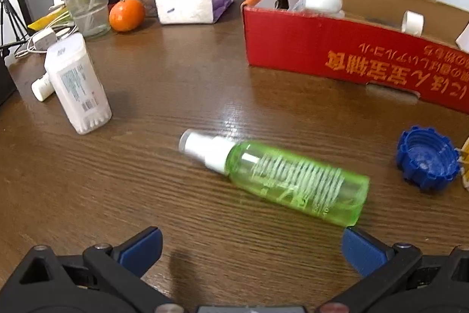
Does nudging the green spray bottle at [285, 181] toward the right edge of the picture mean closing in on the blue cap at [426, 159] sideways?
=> Yes
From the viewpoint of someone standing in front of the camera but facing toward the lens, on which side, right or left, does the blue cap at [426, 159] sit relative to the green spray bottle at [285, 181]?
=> Left
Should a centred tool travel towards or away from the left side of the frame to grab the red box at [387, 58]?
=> Away from
